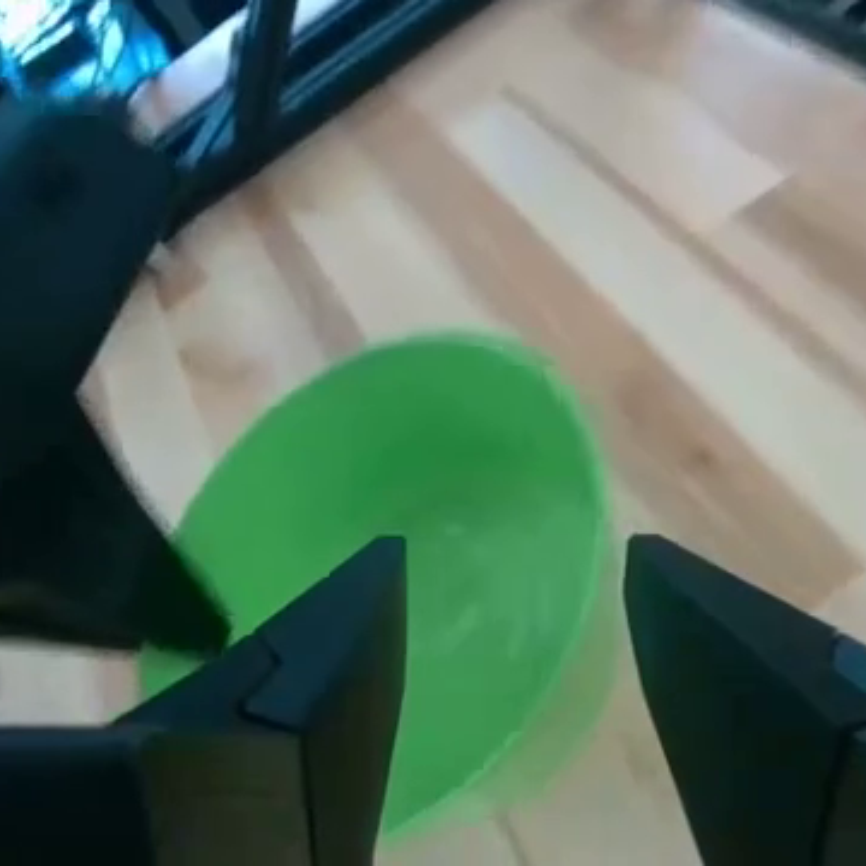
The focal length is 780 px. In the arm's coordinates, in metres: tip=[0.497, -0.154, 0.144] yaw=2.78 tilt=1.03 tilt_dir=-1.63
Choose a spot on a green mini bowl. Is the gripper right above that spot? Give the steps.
Green mini bowl: pixel (357, 448)
Where the gripper would land: (718, 776)
Offset right in the image ≈ -0.060 m
Offset up in the image ≈ 0.066 m
Image right, in the arm's axes = (cos(yaw), sin(yaw)) = (cos(2.78), sin(2.78)) = (-0.935, 0.354)
Image up, in the arm's axes = (-sin(yaw), cos(yaw)) = (-0.354, -0.935)
Move = offset right · image right + offset up · image up = -0.060 · (-0.935, 0.354) + 0.066 · (-0.354, -0.935) = (0.033, -0.083) m
New position = tip + move = (0.497, -0.154) + (0.033, -0.083) = (0.530, -0.237) m
Length of the move = √(0.033² + (-0.083)²) = 0.089 m
Lined up (within 0.02 m)? 0.089 ≥ 0.02, so no
